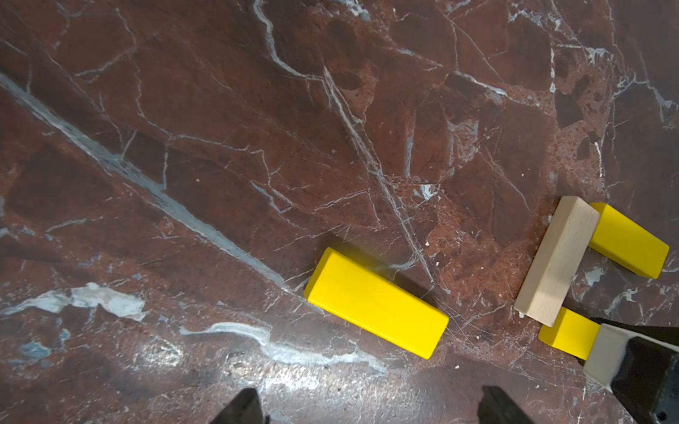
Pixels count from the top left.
**Question:** Depth of the point at [187, 52] from the viewer?
**Answer:** 162 millimeters

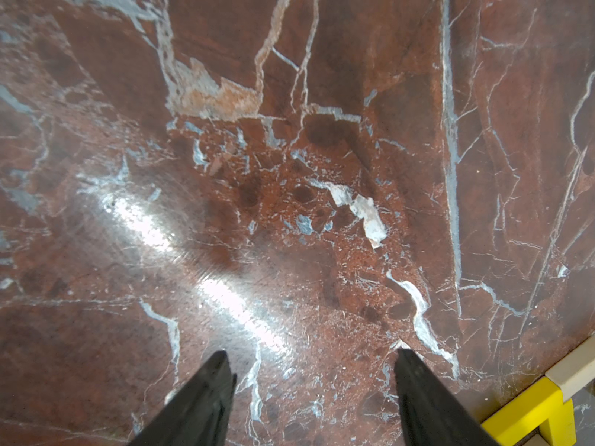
**Question:** Depth of the point at [92, 380] from the viewer?
**Answer:** 129 millimeters

